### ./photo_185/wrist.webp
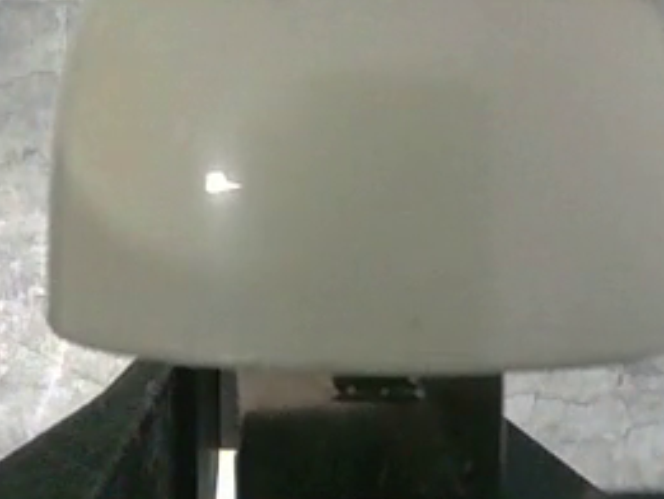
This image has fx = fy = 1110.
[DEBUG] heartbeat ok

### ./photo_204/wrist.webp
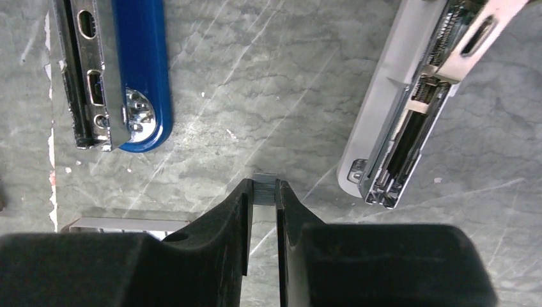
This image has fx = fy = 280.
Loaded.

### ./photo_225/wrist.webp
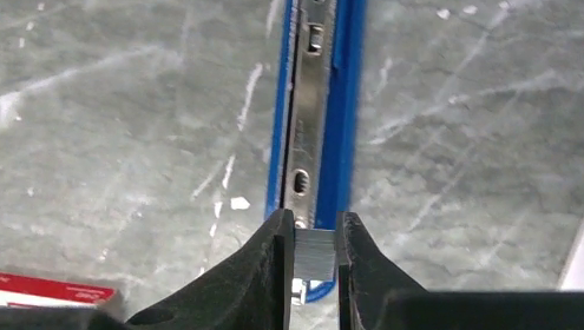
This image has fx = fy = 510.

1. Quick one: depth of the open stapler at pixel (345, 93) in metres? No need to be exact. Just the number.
0.21
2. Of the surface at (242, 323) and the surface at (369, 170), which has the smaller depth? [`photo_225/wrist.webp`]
surface at (242, 323)
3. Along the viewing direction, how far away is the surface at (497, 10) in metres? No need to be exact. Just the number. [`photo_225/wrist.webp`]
0.20
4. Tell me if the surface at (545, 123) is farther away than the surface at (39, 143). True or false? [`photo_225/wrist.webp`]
false
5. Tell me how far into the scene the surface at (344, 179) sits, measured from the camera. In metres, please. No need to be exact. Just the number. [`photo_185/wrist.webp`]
0.08
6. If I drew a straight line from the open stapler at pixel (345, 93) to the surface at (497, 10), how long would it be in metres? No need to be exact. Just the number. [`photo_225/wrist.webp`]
0.07
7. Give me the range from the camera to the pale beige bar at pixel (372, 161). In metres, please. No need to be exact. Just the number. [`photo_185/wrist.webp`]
0.08
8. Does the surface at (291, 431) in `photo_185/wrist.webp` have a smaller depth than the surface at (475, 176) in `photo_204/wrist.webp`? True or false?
true
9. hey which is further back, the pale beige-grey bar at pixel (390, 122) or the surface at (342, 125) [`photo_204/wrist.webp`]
surface at (342, 125)
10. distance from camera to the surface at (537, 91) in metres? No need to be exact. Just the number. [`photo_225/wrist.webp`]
0.20
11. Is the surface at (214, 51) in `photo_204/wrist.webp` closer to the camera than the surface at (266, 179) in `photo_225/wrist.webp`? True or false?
true
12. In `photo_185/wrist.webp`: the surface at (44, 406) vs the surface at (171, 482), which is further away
surface at (44, 406)
